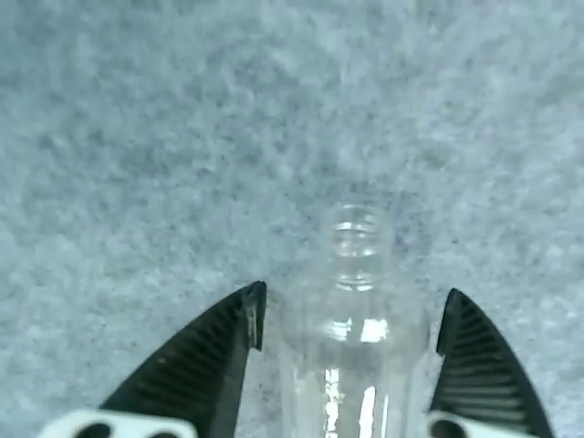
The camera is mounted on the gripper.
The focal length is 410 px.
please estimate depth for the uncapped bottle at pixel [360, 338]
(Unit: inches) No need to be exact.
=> 5
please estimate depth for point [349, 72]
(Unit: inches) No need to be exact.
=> 4
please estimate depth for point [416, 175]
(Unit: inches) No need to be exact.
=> 5
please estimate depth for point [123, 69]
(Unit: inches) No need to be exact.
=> 4
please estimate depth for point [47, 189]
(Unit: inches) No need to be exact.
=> 5
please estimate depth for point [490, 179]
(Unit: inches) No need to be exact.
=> 4
